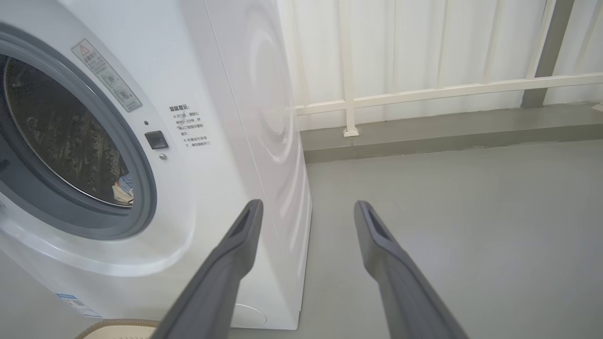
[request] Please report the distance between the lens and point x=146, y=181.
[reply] The camera's distance to point x=146, y=181 comes out to 317 millimeters.
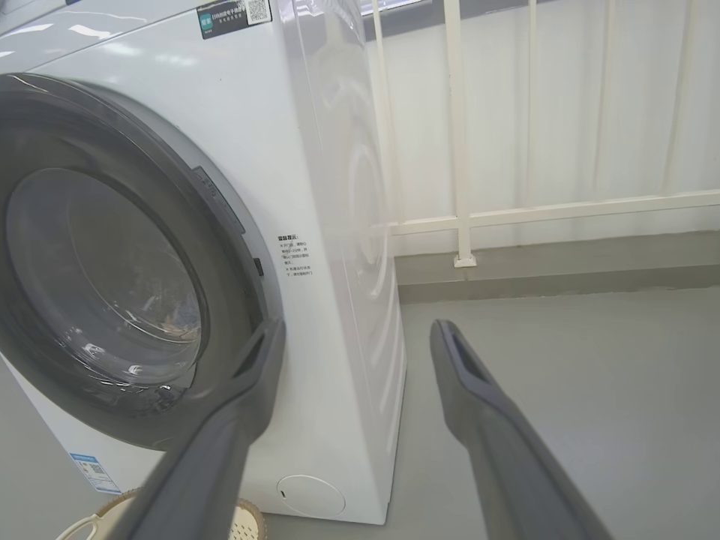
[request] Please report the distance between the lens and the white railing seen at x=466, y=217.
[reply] The camera's distance to the white railing seen at x=466, y=217 comes out to 1257 millimeters.
